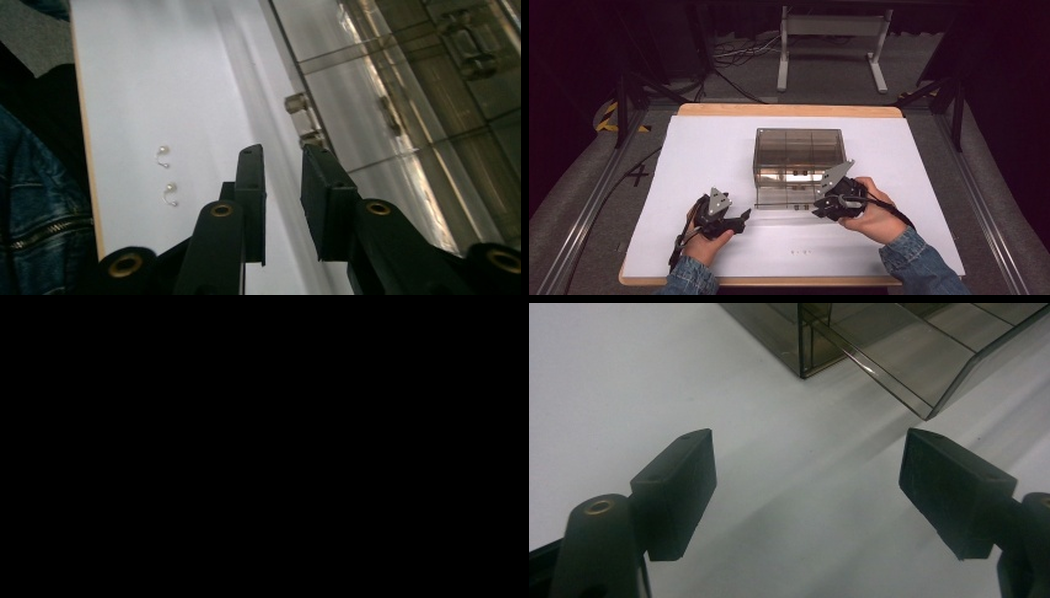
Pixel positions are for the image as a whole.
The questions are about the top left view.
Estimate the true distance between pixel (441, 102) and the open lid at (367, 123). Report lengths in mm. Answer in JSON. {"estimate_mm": 57}
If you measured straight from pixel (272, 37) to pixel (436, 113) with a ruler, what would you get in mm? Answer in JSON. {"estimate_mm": 137}
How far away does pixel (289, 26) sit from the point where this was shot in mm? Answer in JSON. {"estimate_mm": 227}
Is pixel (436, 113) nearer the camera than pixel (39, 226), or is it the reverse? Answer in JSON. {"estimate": "pixel (436, 113)"}
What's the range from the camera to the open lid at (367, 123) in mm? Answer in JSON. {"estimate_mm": 204}
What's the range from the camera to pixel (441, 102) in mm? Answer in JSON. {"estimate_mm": 152}
